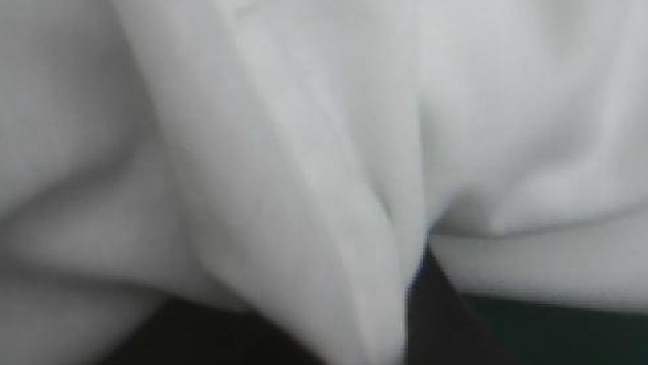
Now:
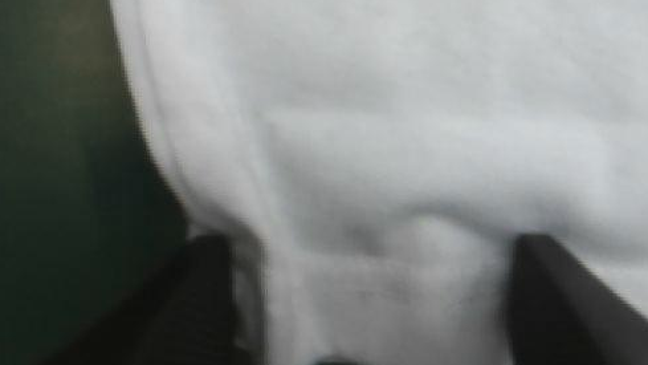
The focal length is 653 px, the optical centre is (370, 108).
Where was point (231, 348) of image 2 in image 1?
on the gripper
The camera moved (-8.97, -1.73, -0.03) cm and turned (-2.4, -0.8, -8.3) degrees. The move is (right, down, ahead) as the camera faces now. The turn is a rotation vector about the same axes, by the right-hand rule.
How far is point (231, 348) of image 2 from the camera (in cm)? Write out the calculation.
Same point in image 1: it moves with the camera, so can't triangulate
Depth by eye ≈ 11.6 cm
